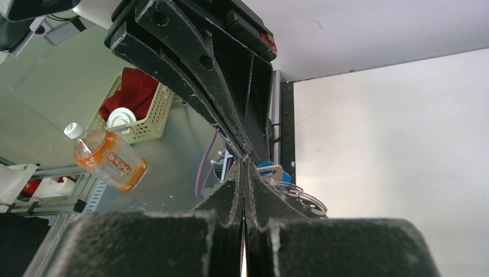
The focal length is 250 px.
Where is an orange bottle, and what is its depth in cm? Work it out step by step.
Pixel: (106, 155)
Edge pixels: (65, 128), (141, 178)
Apparent size = √((141 - 65)² + (178 - 128)²) = 91 px
True size ≈ 19.6 cm
Distance from the camera = focal length × true size / apparent size = 250 × 19.6 / 91 = 53.8 cm
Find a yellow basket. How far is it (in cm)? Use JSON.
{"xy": [146, 128], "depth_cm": 67.2}
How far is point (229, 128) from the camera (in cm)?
16.4
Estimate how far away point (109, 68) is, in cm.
94.1
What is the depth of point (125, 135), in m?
0.696
